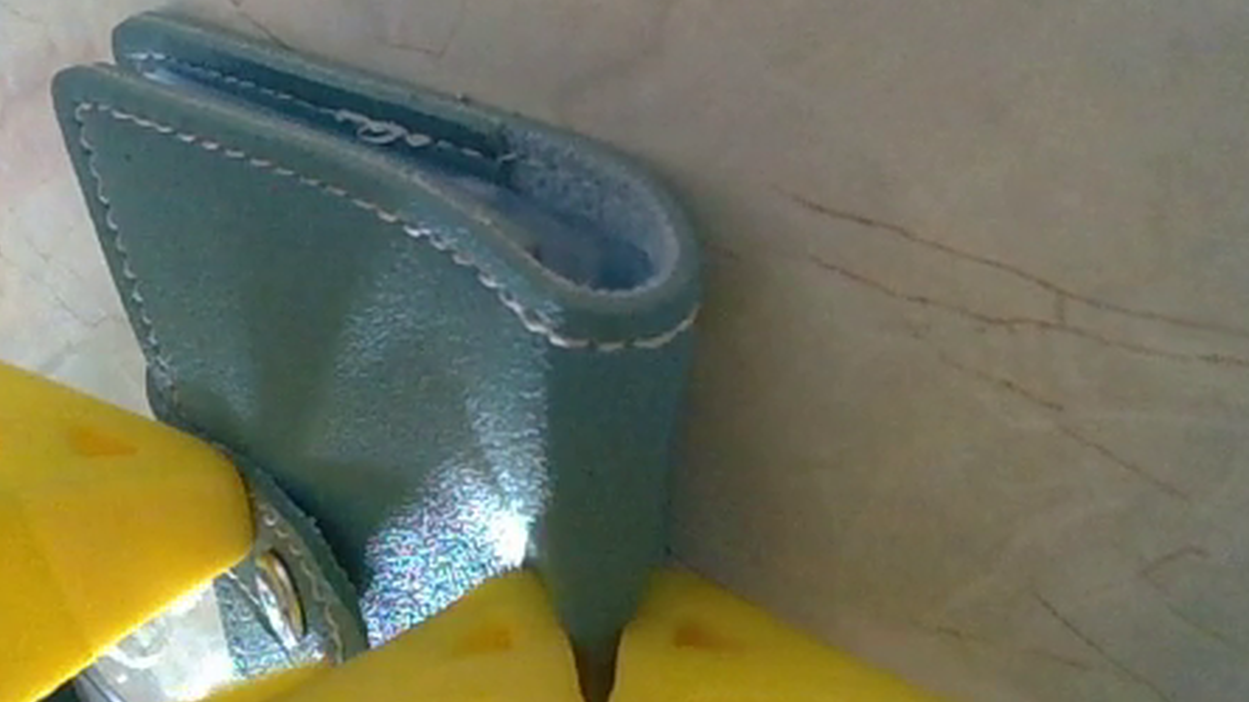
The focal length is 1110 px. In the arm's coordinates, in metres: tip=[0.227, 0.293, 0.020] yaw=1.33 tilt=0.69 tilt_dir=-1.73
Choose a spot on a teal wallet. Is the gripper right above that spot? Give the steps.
Teal wallet: at (413, 301)
Going straight down, the gripper lands at: (674, 560)
Error right in the picture ~ -0.014 m
Error up in the picture ~ 0.032 m
Picture right, in the arm's axes = (cos(yaw), sin(yaw)) = (cos(1.33), sin(1.33)) = (0.238, 0.971)
Picture up, in the arm's axes = (-sin(yaw), cos(yaw)) = (-0.971, 0.238)
Move = error right * picture right + error up * picture up = -0.014 * (0.238, 0.971) + 0.032 * (-0.971, 0.238) = (-0.034, -0.006) m
New position = tip + move = (0.227, 0.293) + (-0.034, -0.006) = (0.193, 0.287) m
Distance to move = sqrt((-0.034)**2 + (-0.006)**2) = 0.035 m
Lined up (within 0.02 m)? 0.035 >= 0.02, so no
